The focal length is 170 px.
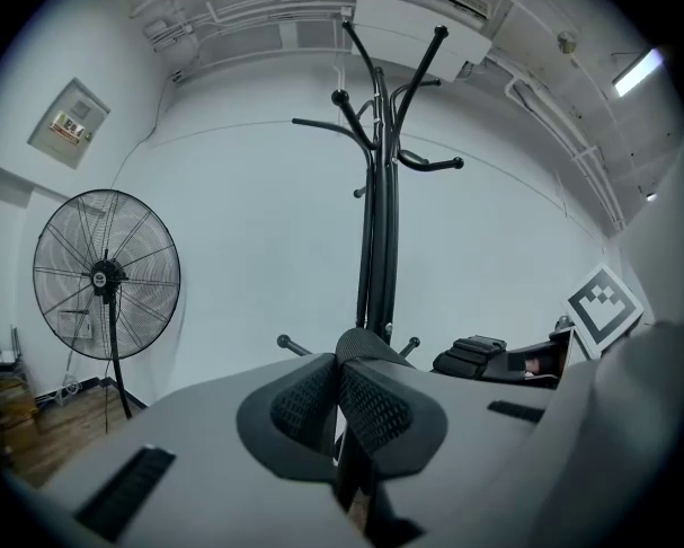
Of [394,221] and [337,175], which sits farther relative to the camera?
[337,175]

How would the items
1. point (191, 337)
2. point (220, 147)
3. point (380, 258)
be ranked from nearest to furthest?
point (380, 258) < point (191, 337) < point (220, 147)

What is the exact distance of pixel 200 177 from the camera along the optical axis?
803 millimetres

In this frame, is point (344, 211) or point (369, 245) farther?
point (344, 211)

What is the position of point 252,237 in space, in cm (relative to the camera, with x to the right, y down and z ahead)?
(-45.1, -18.6, 79.4)

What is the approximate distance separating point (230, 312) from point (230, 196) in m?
0.64

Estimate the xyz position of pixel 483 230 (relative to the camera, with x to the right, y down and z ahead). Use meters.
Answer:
(0.937, -0.282, 0.927)

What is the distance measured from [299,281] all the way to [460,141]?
159.2 centimetres

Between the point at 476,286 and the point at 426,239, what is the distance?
1.419ft

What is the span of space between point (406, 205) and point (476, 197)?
23.12 inches

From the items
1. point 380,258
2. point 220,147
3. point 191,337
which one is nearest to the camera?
point 380,258

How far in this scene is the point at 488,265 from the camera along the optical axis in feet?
2.96

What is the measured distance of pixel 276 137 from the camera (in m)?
0.87

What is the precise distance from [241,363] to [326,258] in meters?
0.69

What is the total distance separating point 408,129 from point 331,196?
0.83 m

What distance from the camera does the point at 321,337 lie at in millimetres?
771

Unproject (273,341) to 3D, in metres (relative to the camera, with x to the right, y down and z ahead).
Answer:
(-0.327, 0.323, 0.752)

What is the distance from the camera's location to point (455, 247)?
0.89 m

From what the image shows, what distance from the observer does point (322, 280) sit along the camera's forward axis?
0.80m

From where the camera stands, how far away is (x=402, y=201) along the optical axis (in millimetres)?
887

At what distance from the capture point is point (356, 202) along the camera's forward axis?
0.86 metres

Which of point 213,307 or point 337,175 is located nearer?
point 213,307

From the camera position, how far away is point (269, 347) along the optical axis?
748 millimetres
